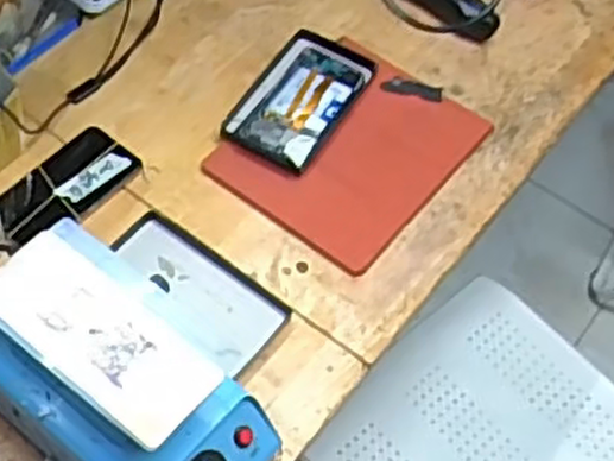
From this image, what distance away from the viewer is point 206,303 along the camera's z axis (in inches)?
33.22

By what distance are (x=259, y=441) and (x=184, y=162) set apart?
310 mm

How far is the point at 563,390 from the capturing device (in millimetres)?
1143

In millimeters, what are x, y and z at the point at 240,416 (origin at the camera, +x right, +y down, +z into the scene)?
(-52, 144, 718)

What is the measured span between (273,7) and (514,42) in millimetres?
258

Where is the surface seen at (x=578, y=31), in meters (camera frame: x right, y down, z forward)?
(0.285, -0.210, 1.062)

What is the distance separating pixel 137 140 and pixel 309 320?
0.828 ft

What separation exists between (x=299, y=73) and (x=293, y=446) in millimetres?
385

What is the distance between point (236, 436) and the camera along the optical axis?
0.72 m

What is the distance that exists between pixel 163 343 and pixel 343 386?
0.20 metres

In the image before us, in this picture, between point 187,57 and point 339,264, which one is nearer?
point 339,264

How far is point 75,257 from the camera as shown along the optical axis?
70.4 cm

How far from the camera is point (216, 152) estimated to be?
91.9cm

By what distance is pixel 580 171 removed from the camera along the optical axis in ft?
5.62

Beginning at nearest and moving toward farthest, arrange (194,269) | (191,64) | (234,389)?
1. (234,389)
2. (194,269)
3. (191,64)

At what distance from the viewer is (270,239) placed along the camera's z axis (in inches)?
34.81

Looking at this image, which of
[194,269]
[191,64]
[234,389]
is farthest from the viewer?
[191,64]

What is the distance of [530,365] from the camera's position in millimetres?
1151

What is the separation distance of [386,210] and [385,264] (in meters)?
0.06

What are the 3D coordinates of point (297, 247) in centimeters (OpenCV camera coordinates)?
(-1.0, 1.7, 88.5)

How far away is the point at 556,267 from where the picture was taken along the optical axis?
5.515ft

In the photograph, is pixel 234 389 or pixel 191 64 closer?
pixel 234 389
